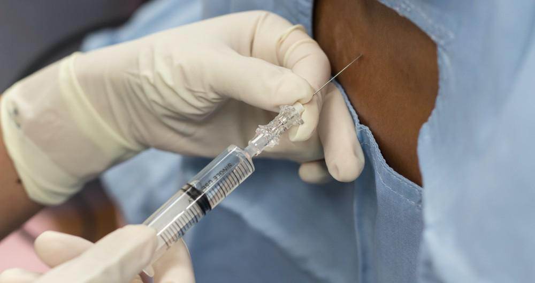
The width of the syringe at pixel (219, 179) is 0.019 m.
